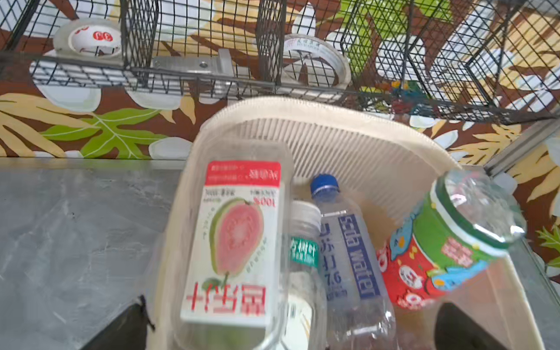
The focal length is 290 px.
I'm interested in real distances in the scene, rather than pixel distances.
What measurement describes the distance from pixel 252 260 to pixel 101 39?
239 millimetres

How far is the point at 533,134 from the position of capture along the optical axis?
0.665 meters

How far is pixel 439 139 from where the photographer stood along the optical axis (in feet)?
2.118

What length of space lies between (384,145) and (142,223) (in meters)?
0.384

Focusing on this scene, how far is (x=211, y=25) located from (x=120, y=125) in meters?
0.233

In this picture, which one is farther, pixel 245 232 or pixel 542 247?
pixel 542 247

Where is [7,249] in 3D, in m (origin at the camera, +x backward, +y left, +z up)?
(-0.415, 0.369, -0.094)

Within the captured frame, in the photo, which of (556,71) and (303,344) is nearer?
(303,344)

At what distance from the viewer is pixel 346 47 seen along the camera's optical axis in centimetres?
41.6

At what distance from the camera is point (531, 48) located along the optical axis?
1.501 feet

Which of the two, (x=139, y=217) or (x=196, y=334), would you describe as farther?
(x=139, y=217)

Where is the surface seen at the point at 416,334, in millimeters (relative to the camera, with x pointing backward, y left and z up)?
(-267, -124, -133)

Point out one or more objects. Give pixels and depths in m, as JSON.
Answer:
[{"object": "pink fruit label", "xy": [234, 247], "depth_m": 0.177}]

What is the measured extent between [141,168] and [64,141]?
0.410ft

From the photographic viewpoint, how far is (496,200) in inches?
7.89

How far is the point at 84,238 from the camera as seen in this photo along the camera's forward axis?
444mm

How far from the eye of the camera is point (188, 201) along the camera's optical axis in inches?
7.54

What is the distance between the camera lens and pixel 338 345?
0.225m
